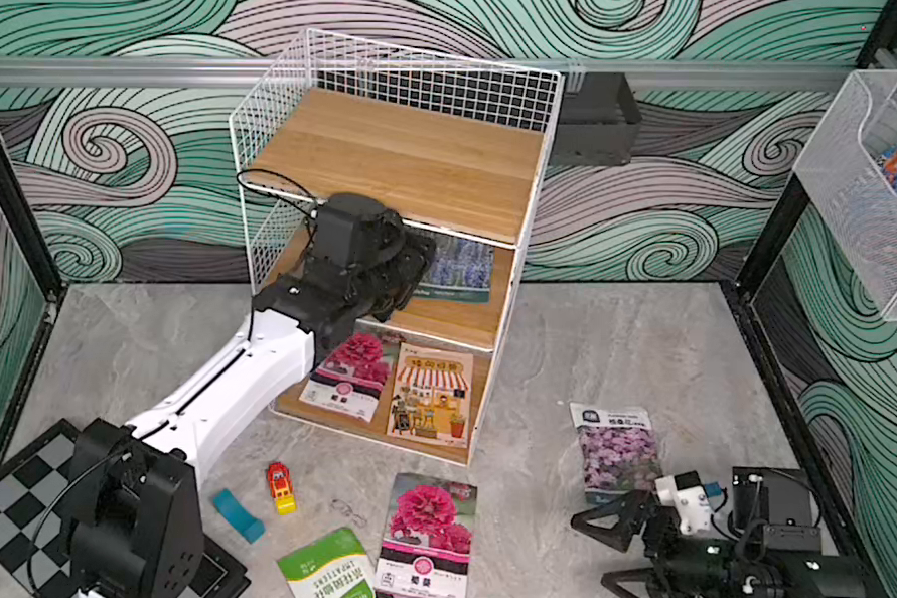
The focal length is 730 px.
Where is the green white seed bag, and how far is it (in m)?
(332, 579), 0.905 m
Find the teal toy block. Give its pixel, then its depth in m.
(222, 499), 0.968 m
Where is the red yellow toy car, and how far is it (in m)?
(279, 476), 0.977 m
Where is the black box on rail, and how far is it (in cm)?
(601, 120), 97.3 cm
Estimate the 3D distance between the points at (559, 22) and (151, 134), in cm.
58.7
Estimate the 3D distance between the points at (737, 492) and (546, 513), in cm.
32.0
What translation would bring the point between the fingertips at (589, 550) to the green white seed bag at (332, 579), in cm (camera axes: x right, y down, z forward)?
-28.7, 6.4, 10.1
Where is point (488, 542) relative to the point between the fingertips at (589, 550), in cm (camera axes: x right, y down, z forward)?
-8.8, 2.8, 13.7
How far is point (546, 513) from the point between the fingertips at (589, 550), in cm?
16.6
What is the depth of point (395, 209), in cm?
71.9
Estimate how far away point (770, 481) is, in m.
0.646
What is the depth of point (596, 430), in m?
1.046
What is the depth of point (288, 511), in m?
0.969
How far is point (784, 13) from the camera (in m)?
0.935
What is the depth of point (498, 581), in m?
0.909
